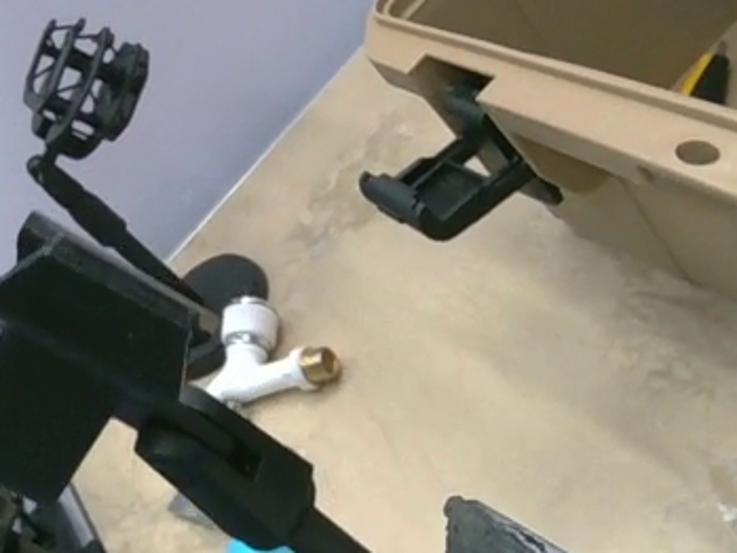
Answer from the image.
What's the camera's distance to the surface at (269, 290) in cm? Tell me briefly.
59.7 centimeters.
Which is more close to camera, the surface at (537, 435) or the surface at (210, 245)? Tell me briefly.
Pretty sure it's the surface at (537, 435).
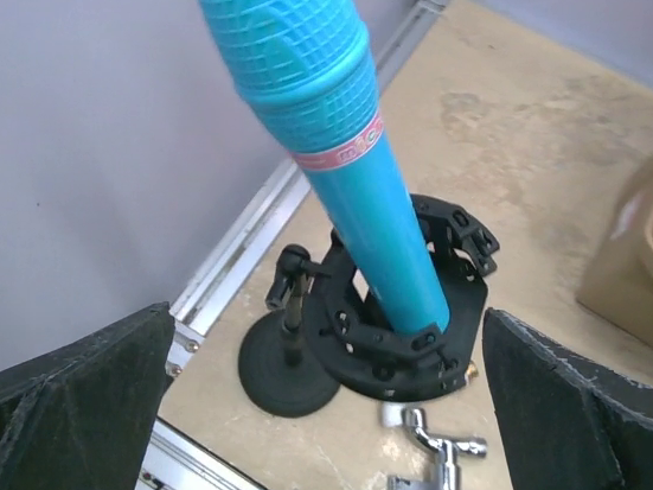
What's the camera's distance to the surface at (127, 405) in cm? Tell me briefly.
11.8 centimeters.
Which is more close to camera, the surface at (327, 320) or the surface at (462, 408)? Tell me briefly.
Pretty sure it's the surface at (327, 320).
